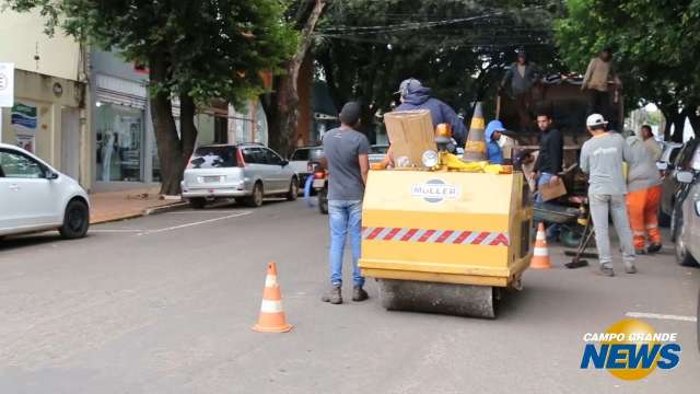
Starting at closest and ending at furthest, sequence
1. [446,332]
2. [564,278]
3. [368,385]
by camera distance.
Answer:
[368,385] → [446,332] → [564,278]

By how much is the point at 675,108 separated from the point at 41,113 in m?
26.9

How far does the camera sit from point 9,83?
13.5 metres

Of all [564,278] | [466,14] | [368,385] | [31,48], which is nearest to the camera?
[368,385]

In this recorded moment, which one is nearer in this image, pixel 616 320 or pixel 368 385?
pixel 368 385

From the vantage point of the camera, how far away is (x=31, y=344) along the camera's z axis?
591 centimetres

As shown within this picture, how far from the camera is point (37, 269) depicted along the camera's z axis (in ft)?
31.1

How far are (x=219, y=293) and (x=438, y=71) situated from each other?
29728 mm

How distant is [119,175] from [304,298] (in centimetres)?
1872

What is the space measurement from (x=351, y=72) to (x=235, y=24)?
1841cm

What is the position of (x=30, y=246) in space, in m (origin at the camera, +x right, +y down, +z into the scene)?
(-5.05, 0.79, 11.98)

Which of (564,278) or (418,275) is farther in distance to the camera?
(564,278)

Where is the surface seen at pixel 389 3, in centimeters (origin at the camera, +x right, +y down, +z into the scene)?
(160, -773, 3039)

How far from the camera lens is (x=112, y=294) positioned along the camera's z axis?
780 cm

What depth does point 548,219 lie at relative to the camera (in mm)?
10719

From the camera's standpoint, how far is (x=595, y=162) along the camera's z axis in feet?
29.3

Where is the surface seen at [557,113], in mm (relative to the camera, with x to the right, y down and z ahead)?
(3718, -1501, 13617)

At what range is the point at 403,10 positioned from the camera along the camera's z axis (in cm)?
3145

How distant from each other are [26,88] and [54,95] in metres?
1.16

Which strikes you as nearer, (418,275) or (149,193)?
(418,275)

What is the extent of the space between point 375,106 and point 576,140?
23.5 meters

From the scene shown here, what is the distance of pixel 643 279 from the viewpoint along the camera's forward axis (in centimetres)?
893

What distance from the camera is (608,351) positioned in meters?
5.77
